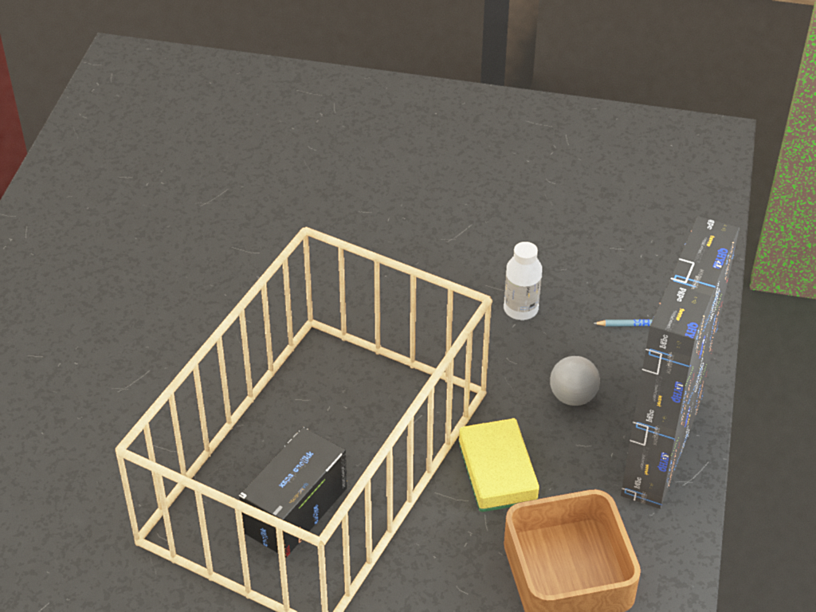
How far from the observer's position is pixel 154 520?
1847mm

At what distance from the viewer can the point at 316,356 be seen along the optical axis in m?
2.04

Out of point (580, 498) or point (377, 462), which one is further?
point (580, 498)

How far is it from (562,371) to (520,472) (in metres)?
0.15

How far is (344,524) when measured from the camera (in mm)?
1672

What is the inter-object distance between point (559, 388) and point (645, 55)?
2.21 meters

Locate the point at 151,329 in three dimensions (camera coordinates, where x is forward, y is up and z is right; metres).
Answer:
(2.077, -0.032, -0.346)

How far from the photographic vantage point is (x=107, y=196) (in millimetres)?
2261

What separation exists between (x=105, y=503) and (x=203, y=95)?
0.79 metres

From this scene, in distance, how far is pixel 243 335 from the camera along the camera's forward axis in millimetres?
1897

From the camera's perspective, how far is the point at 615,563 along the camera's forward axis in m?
1.82

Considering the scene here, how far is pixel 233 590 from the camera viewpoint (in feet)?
5.86

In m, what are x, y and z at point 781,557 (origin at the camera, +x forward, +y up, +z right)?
(2.910, -0.474, 0.704)

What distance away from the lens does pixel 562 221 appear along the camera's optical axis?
2229 millimetres

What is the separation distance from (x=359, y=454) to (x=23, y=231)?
2.082 ft

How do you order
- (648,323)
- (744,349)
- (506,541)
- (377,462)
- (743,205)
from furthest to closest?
(744,349) > (743,205) > (648,323) > (506,541) > (377,462)

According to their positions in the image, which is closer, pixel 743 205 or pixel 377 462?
pixel 377 462
